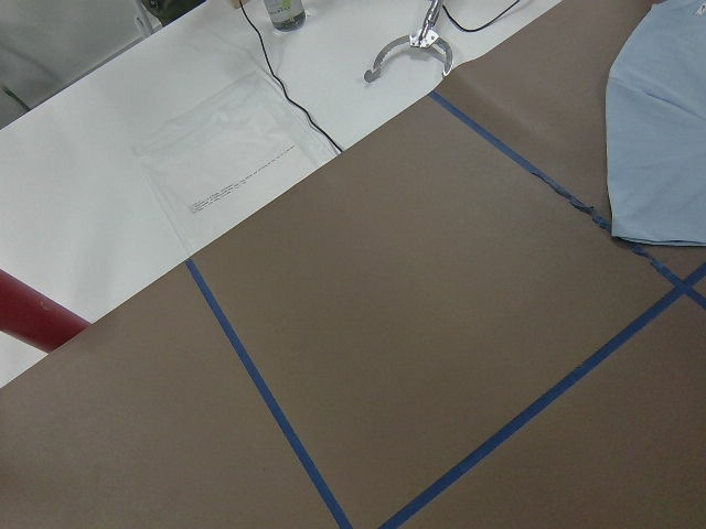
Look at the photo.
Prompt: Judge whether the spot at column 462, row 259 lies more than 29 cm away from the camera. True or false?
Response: true

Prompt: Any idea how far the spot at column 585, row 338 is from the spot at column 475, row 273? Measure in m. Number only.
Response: 0.128

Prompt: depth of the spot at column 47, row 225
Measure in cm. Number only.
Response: 90.8

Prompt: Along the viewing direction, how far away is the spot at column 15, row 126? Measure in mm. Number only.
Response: 1075

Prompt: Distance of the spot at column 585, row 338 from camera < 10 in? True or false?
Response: false

